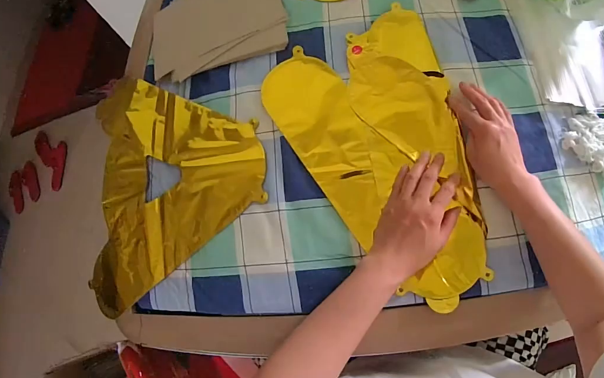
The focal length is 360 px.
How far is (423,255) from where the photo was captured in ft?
1.260

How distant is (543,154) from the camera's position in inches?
16.07

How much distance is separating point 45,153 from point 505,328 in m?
2.092

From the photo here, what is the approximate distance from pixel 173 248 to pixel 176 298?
6.9cm

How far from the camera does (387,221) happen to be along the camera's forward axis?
0.410 m

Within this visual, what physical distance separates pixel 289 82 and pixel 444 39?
0.239 meters

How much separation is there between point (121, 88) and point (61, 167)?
1.408 metres

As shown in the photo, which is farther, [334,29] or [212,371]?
[212,371]

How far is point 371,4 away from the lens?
50.8 cm

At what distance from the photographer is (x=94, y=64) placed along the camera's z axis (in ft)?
3.401

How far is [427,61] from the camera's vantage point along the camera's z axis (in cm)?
46.9

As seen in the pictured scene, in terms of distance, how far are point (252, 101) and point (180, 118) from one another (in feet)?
0.386

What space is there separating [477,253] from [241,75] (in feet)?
1.353

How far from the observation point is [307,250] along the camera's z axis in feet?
1.454

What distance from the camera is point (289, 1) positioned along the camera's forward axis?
54.1cm

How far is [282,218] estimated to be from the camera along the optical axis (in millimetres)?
460

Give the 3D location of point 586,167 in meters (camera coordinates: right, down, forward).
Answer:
(0.396, -0.032, 0.393)

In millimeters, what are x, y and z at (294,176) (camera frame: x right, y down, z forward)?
(-10, -16, 468)

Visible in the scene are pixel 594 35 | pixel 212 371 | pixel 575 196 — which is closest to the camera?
pixel 575 196

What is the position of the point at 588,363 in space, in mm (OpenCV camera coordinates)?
(282, 183, 248)

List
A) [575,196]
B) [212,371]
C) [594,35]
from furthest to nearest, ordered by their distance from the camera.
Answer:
1. [212,371]
2. [594,35]
3. [575,196]

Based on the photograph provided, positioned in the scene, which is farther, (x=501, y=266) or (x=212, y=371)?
(x=212, y=371)

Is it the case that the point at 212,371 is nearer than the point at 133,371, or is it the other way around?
the point at 133,371
